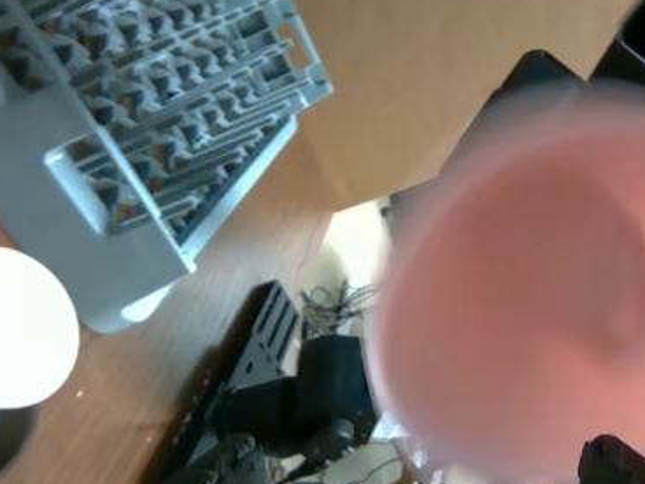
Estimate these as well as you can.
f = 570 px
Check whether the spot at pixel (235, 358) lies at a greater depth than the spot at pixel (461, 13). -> No.
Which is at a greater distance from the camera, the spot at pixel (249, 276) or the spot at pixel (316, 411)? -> The spot at pixel (249, 276).
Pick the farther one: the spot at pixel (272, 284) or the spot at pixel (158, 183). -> The spot at pixel (272, 284).
